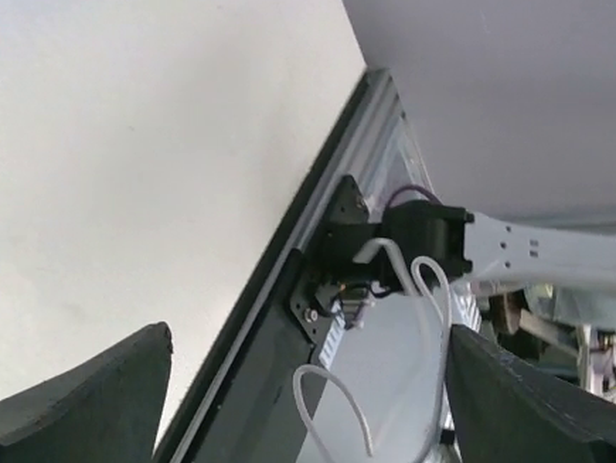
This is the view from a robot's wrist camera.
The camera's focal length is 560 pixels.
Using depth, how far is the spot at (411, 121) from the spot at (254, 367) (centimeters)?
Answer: A string stretched from the spot at (411, 121) to the spot at (254, 367) would measure 48 cm.
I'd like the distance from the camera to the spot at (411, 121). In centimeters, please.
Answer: The estimated depth of the spot at (411, 121) from the camera is 82 cm.
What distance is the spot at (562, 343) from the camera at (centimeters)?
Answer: In this image, the depth of the spot at (562, 343) is roughly 312 cm.
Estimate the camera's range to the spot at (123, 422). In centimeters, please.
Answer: The camera is separated from the spot at (123, 422) by 11 cm.
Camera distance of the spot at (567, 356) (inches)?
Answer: The depth of the spot at (567, 356) is 130 in.
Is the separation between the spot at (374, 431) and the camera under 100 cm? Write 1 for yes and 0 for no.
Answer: 1
